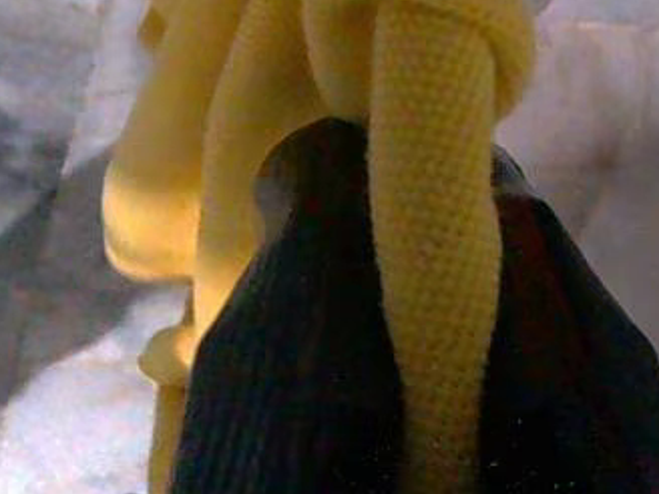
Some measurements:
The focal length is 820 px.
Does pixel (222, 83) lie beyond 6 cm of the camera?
Yes
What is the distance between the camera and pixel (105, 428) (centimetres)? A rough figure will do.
65 cm
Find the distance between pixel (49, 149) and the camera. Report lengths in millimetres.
644 mm
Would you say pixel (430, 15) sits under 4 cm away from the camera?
No
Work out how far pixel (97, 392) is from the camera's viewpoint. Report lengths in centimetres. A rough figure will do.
65 cm
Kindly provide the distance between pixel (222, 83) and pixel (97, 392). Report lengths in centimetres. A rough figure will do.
59 cm
